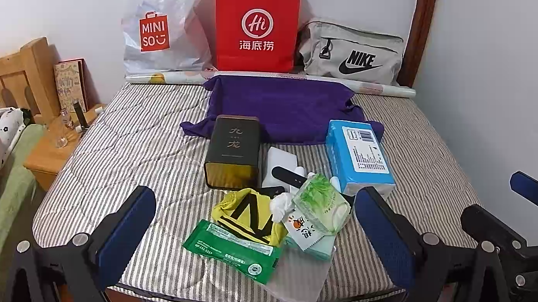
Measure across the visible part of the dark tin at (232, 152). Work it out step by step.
True span ≈ 8.0 cm
Opposite edges: (206, 151), (260, 155)
Apparent span = √((260 - 206)² + (155 - 151)²) = 54 px
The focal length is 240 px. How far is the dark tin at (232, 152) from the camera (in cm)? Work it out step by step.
Depth = focal length · true span / apparent span = 240 · 8.0 / 54 = 35.6 cm
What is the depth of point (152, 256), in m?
0.26
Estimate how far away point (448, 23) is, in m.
0.57
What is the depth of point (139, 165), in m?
0.39
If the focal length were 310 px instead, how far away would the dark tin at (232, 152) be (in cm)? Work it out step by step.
Depth = focal length · true span / apparent span = 310 · 8.0 / 54 = 45.9 cm
